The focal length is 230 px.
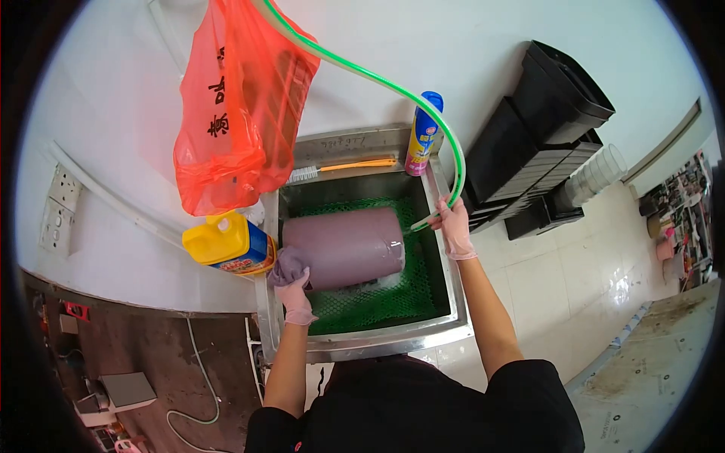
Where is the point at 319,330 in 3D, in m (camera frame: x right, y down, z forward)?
(-0.176, 0.370, 0.697)

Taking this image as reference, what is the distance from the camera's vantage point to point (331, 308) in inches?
29.19

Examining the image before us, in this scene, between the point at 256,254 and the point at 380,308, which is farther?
the point at 380,308

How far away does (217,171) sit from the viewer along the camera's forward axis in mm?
197

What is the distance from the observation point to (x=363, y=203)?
35.37 inches

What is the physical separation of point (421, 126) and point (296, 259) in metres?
0.420

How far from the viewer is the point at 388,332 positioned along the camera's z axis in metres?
0.550

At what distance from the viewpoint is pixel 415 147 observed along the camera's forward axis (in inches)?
23.42

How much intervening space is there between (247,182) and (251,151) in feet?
0.128

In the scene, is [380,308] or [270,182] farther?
[380,308]

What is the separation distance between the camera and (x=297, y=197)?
750mm

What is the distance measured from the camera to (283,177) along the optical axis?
39.4cm

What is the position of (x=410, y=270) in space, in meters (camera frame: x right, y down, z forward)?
(0.133, 0.181, 0.803)

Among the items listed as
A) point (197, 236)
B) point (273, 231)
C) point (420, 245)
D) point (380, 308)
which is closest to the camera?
point (197, 236)

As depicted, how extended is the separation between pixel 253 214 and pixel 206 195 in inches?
14.78

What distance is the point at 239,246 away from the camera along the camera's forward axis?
0.399 metres

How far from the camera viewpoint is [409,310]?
0.683 meters

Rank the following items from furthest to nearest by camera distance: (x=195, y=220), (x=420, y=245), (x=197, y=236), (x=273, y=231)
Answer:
(x=420, y=245) → (x=273, y=231) → (x=195, y=220) → (x=197, y=236)

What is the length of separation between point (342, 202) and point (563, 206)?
3.791 ft

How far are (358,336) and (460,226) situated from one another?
14.82 inches

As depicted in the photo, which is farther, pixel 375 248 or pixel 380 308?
pixel 380 308

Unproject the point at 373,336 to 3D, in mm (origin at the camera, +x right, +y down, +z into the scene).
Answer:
(4, 302, 546)

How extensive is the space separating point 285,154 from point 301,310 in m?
0.310
